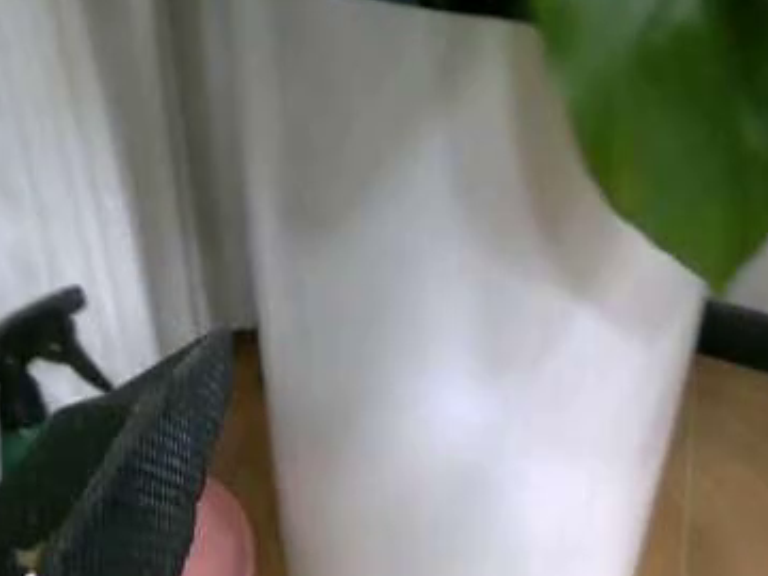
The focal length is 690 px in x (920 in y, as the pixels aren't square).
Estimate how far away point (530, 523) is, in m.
0.464
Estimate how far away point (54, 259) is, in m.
0.558
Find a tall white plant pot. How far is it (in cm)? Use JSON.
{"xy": [442, 355], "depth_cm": 40.7}
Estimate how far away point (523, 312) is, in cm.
38.8
